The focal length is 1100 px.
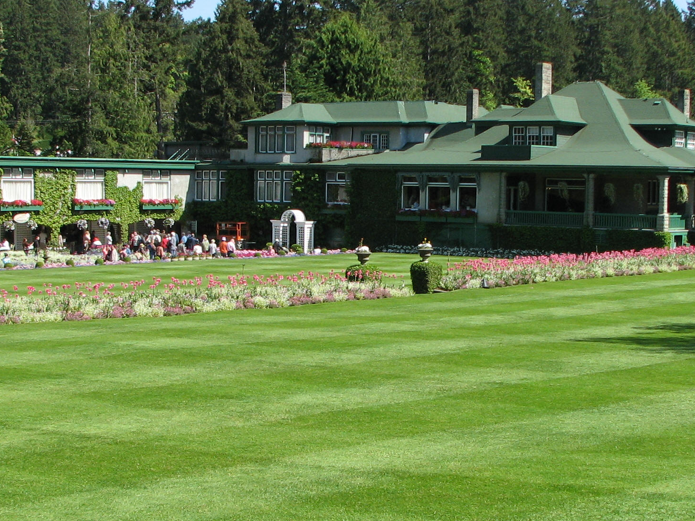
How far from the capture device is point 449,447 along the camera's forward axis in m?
12.3

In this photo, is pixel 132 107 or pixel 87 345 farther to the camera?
pixel 132 107

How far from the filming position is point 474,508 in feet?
32.4

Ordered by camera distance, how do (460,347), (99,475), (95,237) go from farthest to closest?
(95,237)
(460,347)
(99,475)

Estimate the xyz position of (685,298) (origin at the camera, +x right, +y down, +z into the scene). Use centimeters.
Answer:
(891, 102, 2892)

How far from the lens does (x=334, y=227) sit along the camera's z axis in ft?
210

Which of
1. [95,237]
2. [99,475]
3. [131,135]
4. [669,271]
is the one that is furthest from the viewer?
[131,135]

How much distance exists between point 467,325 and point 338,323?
275 cm

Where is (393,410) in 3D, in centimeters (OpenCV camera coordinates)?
(59, 195, 1422)

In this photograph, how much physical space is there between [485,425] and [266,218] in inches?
2067

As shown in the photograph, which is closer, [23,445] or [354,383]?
[23,445]

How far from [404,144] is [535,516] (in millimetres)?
59340

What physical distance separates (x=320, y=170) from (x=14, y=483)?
54874 millimetres

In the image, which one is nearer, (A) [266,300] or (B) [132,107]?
(A) [266,300]

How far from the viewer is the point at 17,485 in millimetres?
10767

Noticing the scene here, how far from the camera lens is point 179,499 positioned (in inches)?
404

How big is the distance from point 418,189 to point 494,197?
15.2 ft

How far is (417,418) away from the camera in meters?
13.8

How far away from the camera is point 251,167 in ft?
216

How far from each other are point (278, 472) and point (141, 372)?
254 inches

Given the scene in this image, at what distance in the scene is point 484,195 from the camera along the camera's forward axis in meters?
58.5

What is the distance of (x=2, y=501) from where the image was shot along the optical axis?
10.2 meters

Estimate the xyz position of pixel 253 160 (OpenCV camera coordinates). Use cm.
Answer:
(-564, -600, 6695)
